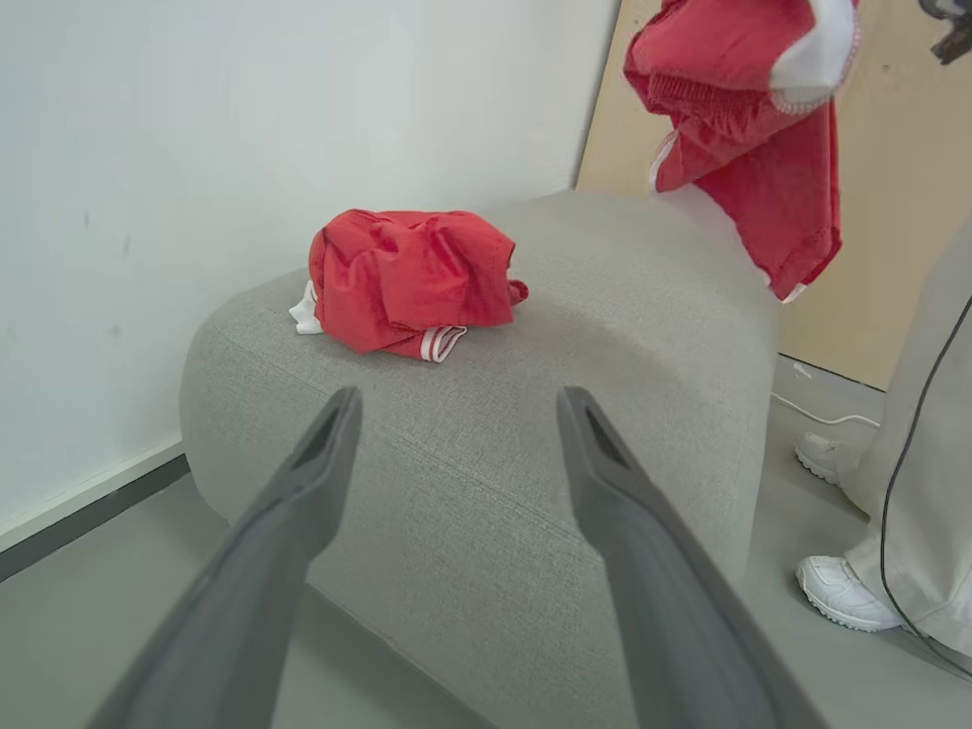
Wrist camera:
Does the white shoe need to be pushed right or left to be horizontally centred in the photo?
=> left
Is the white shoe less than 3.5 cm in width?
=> nope
